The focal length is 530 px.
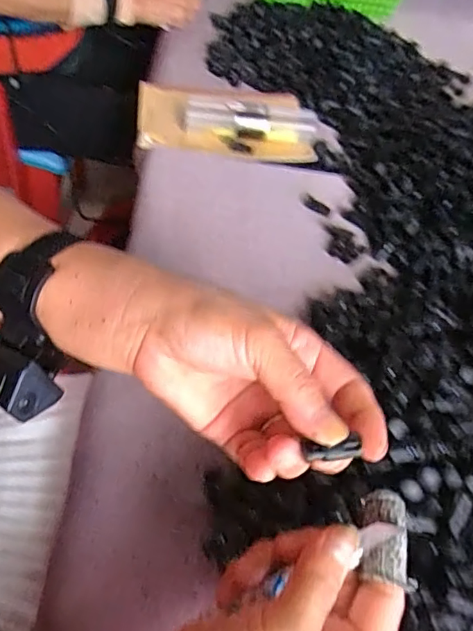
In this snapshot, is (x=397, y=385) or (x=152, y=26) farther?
(x=152, y=26)

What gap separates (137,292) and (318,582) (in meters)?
0.156

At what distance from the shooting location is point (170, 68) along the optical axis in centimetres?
79.0

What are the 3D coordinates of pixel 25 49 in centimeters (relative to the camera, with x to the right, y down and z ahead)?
(-31.9, -39.9, 75.6)

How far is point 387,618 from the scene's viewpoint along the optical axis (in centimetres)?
25.0

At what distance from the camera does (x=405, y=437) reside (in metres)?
0.357

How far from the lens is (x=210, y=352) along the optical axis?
247 millimetres

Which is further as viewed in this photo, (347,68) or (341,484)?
(347,68)

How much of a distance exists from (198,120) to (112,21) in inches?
12.31

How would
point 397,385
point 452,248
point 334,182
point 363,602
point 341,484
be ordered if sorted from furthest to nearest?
1. point 334,182
2. point 452,248
3. point 397,385
4. point 341,484
5. point 363,602

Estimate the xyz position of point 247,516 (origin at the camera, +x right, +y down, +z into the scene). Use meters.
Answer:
(0.005, 0.131, 0.344)

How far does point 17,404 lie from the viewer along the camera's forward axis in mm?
274

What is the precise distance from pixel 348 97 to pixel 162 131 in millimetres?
276

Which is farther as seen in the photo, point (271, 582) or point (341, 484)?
point (341, 484)

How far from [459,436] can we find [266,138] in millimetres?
431

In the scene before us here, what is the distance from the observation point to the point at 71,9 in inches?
28.77

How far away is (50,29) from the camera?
748mm

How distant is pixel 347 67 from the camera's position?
2.528 ft

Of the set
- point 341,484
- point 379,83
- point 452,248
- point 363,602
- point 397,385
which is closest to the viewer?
point 363,602

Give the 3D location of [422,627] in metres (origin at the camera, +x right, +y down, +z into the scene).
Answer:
(0.098, 0.170, 0.299)

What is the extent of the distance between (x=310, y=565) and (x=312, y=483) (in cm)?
11.7

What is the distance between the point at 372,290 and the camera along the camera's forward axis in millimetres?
512
